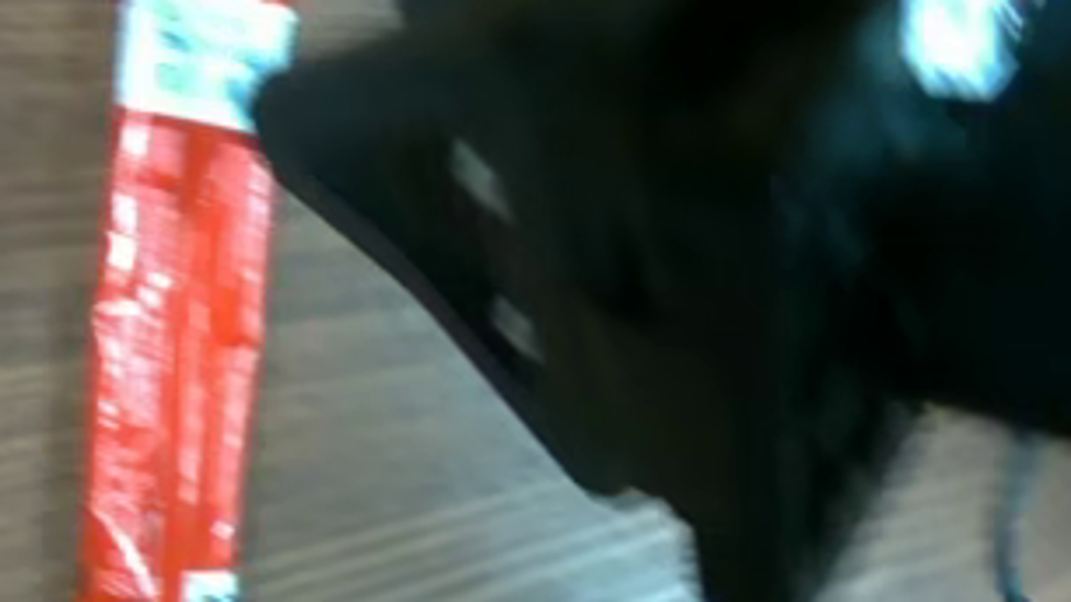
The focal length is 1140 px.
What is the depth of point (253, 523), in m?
0.235
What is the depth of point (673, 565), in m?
0.311
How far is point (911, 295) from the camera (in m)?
0.115
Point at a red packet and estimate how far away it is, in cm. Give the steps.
Position in the image: (208, 19)
Opposite edges: (92, 340), (256, 352)
Apparent span = √((256 - 92)² + (352 - 340)²) = 164 px
Actual span ≈ 3.0 cm
Distance = focal length × actual span / apparent span = 1140 × 3.0 / 164 = 20.9 cm
